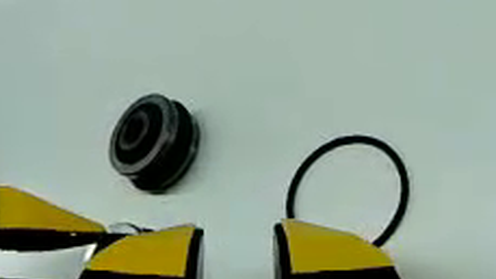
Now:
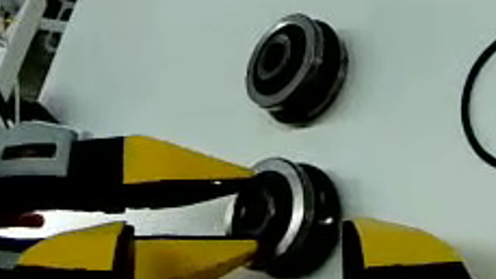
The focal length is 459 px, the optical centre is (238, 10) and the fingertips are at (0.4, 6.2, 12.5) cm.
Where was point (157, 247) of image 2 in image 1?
out of view
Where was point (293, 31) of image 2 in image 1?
[152, 109]
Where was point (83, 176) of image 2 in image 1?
out of view
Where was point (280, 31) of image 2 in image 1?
[141, 107]
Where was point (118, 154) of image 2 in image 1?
out of view
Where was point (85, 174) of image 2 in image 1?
out of view
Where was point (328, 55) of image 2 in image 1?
[181, 134]
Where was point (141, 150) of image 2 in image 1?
[10, 200]
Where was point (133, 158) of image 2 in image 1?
[3, 207]
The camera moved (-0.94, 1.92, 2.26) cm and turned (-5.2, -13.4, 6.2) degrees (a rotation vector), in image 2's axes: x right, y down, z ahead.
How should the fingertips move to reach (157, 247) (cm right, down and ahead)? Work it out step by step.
Same point in image 1: out of view, so can't triangulate
Estimated depth ≈ 13.1 cm
Right of the camera ≈ -2.6 cm
Down from the camera ≈ 7.6 cm
From the fingertips = (right, down, depth) - fingertips = (-2.6, 7.6, 13.1) - (0.4, 6.2, 12.5) = (-3.0, 1.4, 0.6) cm
If I closed now, would that point be between the fingertips? maybe
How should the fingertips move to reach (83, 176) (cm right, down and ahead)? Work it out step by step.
Same point in image 1: out of view, so can't triangulate
Estimated depth ≈ 15.3 cm
Right of the camera ≈ -5.7 cm
Down from the camera ≈ 6.0 cm
From the fingertips = (right, down, depth) - fingertips = (-5.7, 6.0, 15.3) - (0.4, 6.2, 12.5) = (-6.1, -0.2, 2.8) cm
If I closed now, would that point be between the fingertips? no
